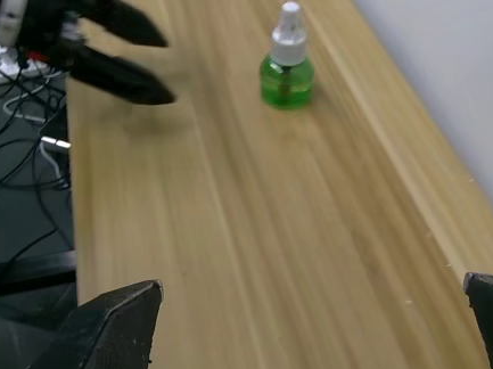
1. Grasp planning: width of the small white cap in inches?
1.1 inches
